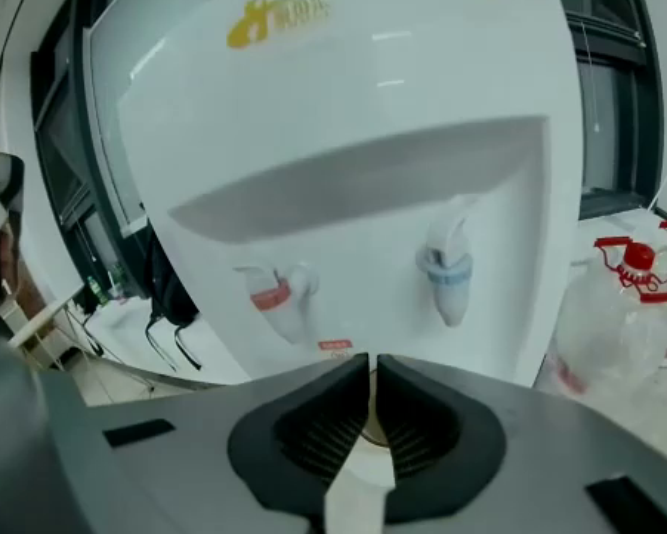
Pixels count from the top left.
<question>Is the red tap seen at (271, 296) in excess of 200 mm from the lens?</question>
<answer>no</answer>
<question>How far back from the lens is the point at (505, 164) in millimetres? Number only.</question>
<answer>96</answer>
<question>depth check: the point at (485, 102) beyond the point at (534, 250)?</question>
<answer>no</answer>
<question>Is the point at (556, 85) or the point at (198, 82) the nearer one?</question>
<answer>point at (556, 85)</answer>
